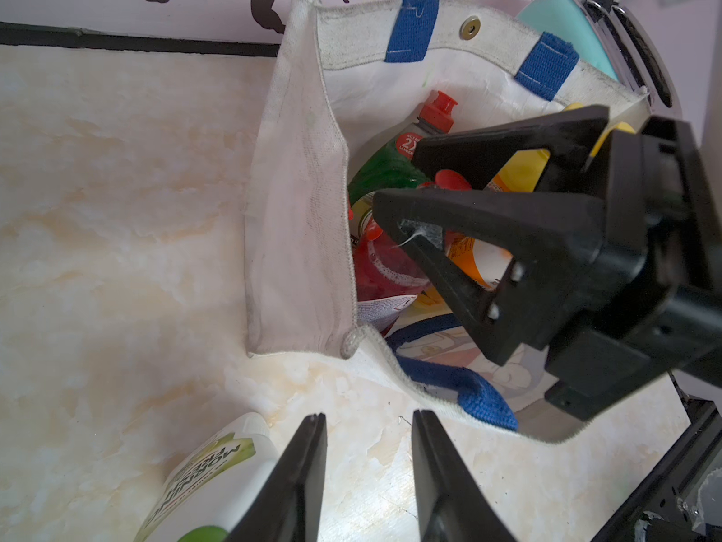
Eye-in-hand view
Moving left or right — which one takes the gripper toward the white bottle at (214, 484)?
=> left
Is the bag at (364, 61) more than 40 cm distant from the gripper fingertips along a straight line? True or false?
=> False.
Looking at the photo, should the gripper move up or down to decrease its distance from the white bottle at (214, 484)?
=> down
